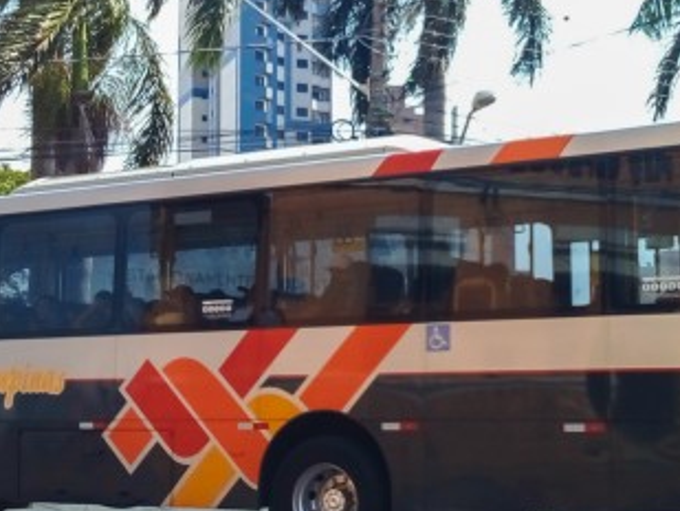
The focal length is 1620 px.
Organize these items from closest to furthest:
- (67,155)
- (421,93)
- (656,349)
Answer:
(656,349)
(67,155)
(421,93)

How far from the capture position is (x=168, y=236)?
1419 cm

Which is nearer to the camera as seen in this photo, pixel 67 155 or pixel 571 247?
pixel 571 247

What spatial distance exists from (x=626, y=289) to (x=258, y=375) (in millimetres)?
3351

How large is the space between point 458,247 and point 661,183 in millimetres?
1737

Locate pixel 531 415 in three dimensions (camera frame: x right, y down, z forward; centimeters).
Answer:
(144, 120, 1212)

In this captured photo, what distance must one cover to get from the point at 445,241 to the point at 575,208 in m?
1.13

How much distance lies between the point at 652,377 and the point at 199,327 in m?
4.17

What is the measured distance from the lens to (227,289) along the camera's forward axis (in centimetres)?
1383

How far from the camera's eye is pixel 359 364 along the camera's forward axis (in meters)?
13.0

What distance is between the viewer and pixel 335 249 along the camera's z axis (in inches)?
523

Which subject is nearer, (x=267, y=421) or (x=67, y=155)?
(x=267, y=421)

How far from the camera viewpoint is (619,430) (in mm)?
11741

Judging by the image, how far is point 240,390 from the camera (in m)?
13.6

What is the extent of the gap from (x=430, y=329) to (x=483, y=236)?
85 centimetres

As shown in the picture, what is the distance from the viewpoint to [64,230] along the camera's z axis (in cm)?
1482

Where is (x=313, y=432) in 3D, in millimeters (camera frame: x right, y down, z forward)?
(-219, 1468, 13410)

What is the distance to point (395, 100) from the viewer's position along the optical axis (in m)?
31.8

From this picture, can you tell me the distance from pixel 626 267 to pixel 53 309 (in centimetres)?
563

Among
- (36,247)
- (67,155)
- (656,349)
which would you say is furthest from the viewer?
(67,155)

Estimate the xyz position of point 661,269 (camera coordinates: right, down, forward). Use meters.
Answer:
(2.32, 0.10, 11.65)

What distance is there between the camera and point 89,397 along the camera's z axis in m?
14.5

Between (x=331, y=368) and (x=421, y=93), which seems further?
(x=421, y=93)
